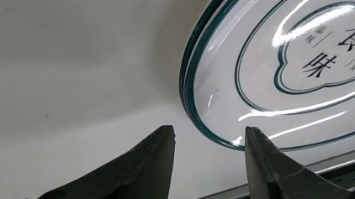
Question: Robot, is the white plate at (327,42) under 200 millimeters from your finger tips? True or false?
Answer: true

